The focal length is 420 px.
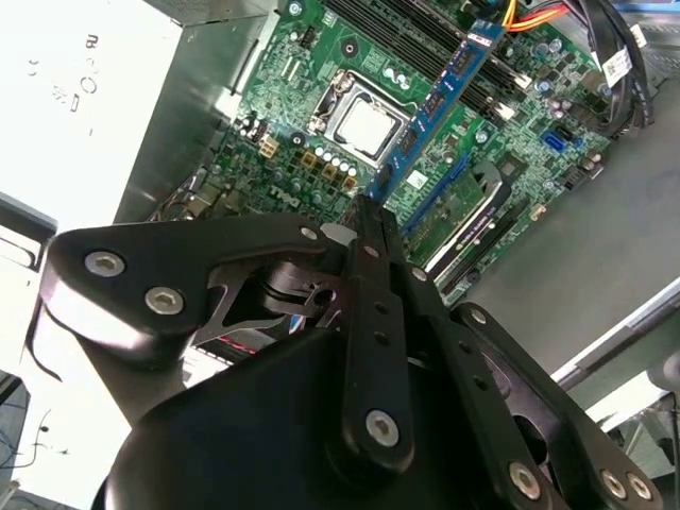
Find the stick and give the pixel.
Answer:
(438,100)

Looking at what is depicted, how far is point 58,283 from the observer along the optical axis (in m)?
0.07

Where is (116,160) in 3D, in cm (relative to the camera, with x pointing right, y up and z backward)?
(-9.9, 4.0, -18.7)

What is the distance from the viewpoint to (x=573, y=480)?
84mm

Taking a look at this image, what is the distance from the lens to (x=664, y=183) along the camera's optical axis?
24.8 cm

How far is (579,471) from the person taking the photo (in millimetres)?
84

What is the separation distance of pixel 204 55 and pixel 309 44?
10.5 centimetres

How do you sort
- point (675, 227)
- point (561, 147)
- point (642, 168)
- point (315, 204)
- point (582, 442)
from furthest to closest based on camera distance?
point (315, 204)
point (561, 147)
point (642, 168)
point (675, 227)
point (582, 442)

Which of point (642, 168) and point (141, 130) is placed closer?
point (141, 130)

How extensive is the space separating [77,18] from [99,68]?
0.02 m

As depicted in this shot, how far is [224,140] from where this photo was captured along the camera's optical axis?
0.33m

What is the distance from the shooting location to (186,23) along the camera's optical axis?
161 mm

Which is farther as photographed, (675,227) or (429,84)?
(429,84)

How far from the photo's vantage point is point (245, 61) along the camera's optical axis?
0.978 ft

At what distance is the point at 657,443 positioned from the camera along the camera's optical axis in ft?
4.46

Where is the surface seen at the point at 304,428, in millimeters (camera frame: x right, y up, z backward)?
(-5, -28, -67)

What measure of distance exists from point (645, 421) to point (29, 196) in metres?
1.88

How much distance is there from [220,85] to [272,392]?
24.1 cm
